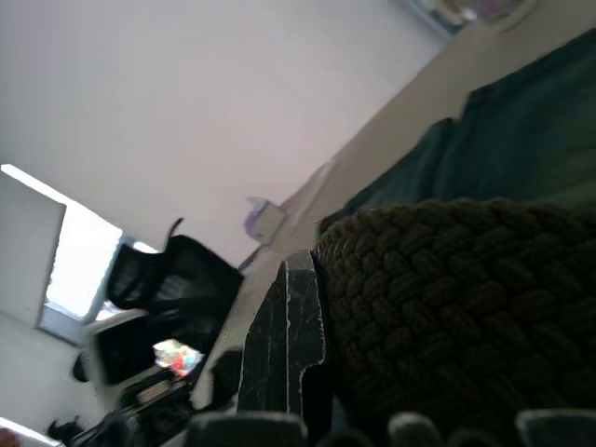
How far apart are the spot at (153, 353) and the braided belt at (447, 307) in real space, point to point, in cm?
~23.3 centimetres
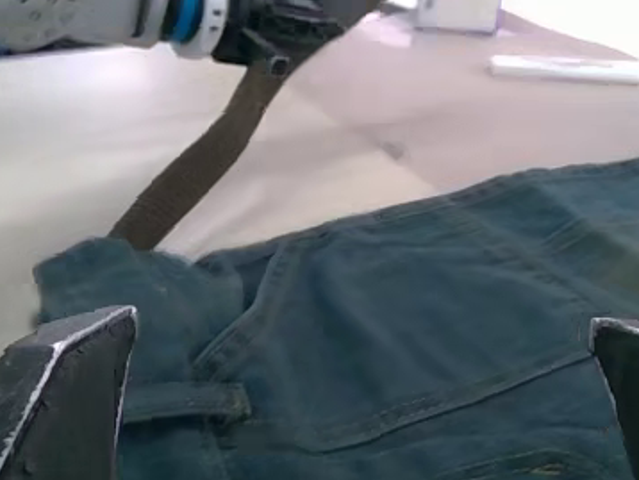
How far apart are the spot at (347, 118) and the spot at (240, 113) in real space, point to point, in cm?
~13.2 centimetres
